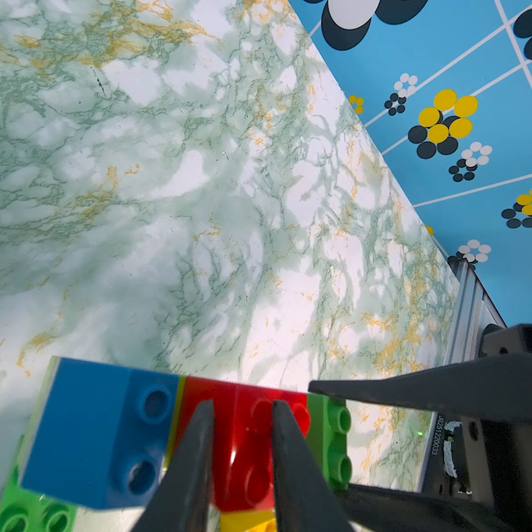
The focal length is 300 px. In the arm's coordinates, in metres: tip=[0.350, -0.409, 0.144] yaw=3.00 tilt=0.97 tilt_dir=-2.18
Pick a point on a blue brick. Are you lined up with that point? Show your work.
Blue brick: at (96, 455)
Spot straight below the gripper: (235, 418)
Gap right in the picture ≈ -0.038 m
Gap up in the picture ≈ -0.006 m
Picture right, in the arm's axes = (cos(yaw), sin(yaw)) = (cos(3.00), sin(3.00)) = (-0.990, 0.141)
Picture up, in the arm's axes = (-sin(yaw), cos(yaw)) = (-0.141, -0.990)
Move = gap right × picture right + gap up × picture up = -0.038 × (-0.990, 0.141) + (-0.006) × (-0.141, -0.990) = (0.038, 0.001) m
Goal = tip + move = (0.350, -0.409) + (0.038, 0.001) = (0.388, -0.408) m
Length of the move = √(0.038² + 0.001²) = 0.038 m
Lined up (within 0.02 m)? 0.038 ≥ 0.02, so no
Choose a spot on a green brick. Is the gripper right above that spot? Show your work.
Green brick: at (330, 414)
Spot straight below the gripper: (235, 418)
Gap right in the picture ≈ 0.050 m
Gap up in the picture ≈ -0.003 m
Picture right, in the arm's axes = (cos(yaw), sin(yaw)) = (cos(3.00), sin(3.00)) = (-0.990, 0.141)
Picture up, in the arm's axes = (-sin(yaw), cos(yaw)) = (-0.141, -0.990)
Move = gap right × picture right + gap up × picture up = 0.050 × (-0.990, 0.141) + (-0.003) × (-0.141, -0.990) = (-0.049, 0.010) m
Goal = tip + move = (0.350, -0.409) + (-0.049, 0.010) = (0.301, -0.399) m
Length of the move = √((-0.049)² + 0.010²) = 0.050 m
Lined up (within 0.02 m)? 0.050 ≥ 0.02, so no
